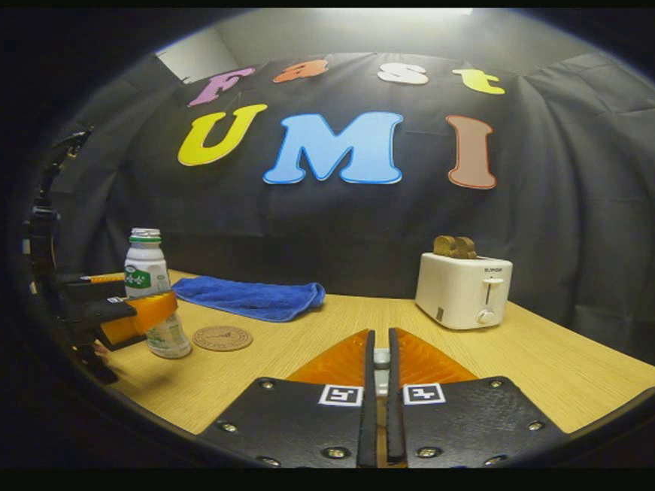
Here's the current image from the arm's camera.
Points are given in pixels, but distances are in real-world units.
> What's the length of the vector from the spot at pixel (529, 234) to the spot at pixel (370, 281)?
Straight line: 48.8 cm.
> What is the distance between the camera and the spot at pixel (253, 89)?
The depth is 72.0 cm.
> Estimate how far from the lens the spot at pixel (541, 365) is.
Estimated at 18.1 cm.
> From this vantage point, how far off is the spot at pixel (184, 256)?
Approximately 69.0 cm.
